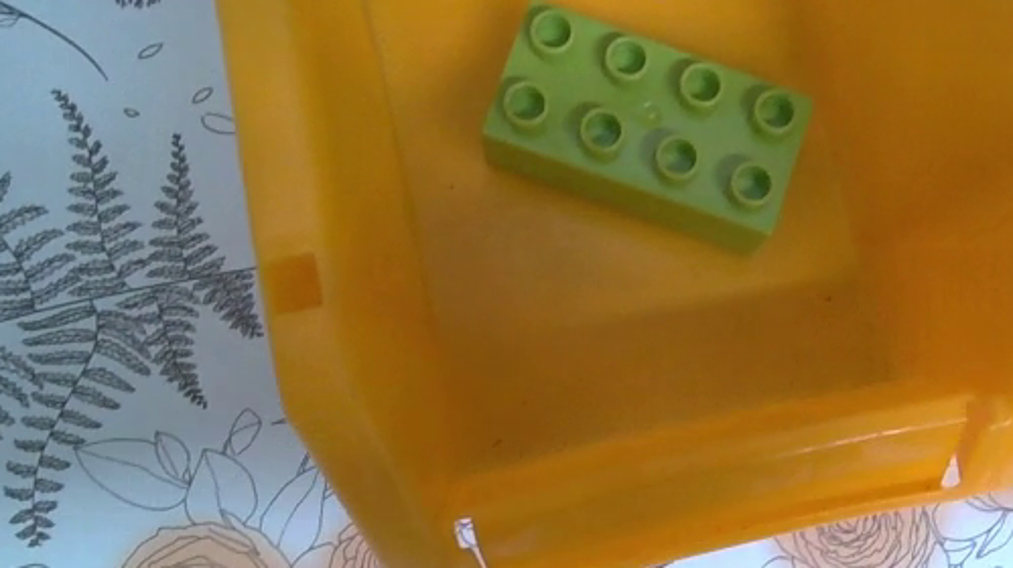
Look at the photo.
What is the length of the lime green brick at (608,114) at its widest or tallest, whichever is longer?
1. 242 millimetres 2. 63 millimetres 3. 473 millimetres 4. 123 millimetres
2
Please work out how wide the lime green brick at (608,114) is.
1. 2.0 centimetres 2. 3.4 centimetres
2
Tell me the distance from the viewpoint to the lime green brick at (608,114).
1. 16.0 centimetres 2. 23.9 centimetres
1
